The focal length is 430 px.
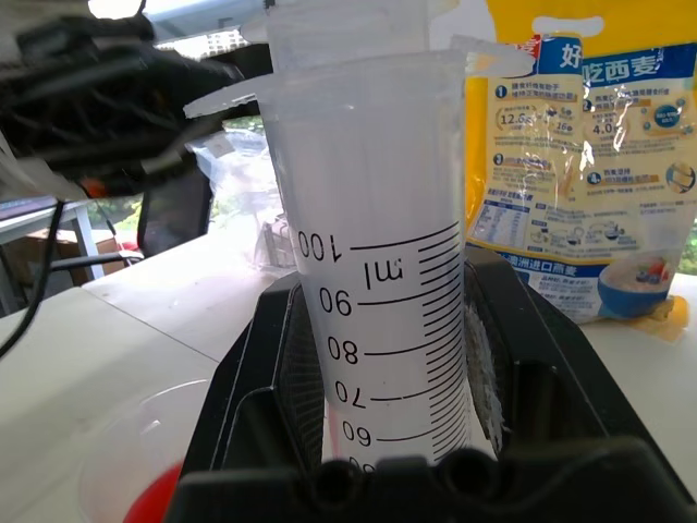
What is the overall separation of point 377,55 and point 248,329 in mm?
51

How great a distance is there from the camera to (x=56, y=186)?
164mm

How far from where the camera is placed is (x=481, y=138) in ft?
1.235

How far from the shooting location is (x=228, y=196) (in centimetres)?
57.7

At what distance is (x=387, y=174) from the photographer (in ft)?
0.223

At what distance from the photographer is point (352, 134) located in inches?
2.61

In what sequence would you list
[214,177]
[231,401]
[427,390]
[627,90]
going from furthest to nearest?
[214,177]
[627,90]
[427,390]
[231,401]

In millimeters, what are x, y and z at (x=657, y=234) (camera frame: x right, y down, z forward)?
(255, -21, 343)

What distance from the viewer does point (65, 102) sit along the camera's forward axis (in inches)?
4.86

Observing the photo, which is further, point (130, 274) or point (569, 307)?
point (130, 274)

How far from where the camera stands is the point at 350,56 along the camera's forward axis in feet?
0.226

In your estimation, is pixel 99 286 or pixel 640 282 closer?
pixel 640 282

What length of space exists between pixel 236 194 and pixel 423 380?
0.523 m

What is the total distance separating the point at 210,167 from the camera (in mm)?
577

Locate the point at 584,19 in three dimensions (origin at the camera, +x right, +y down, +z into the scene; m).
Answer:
(0.196, -0.196, 0.342)

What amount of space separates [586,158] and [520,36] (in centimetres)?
11.7

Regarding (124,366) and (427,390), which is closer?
(427,390)

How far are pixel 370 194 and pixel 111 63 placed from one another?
0.095m

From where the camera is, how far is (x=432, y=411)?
85 mm

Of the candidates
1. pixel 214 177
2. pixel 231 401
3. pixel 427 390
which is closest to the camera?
pixel 231 401

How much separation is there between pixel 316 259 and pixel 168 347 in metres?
0.415

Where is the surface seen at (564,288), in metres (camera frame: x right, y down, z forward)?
(0.189, 0.023, 0.362)
